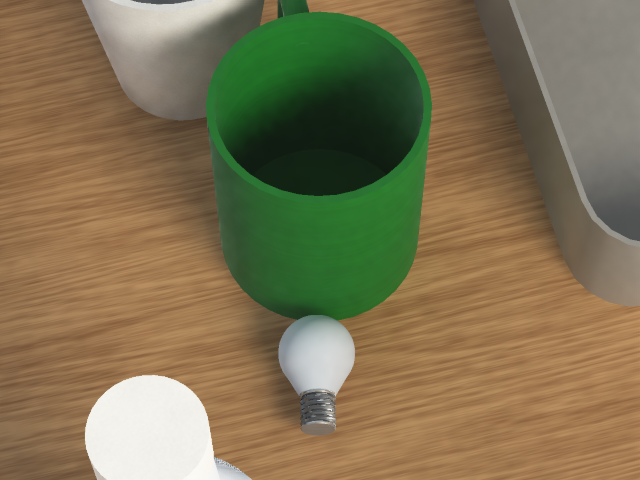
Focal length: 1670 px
need width of the bulb at (317,368)
2.5 centimeters
How long is the bulb at (317,368), measured along its longest visible side?
3.8 centimeters
From this vantage point, how far off is the bulb at (317,368)?
63.3 centimeters
